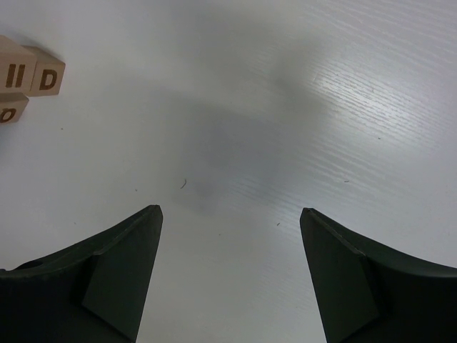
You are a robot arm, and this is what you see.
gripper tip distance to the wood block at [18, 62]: 18.9 centimetres
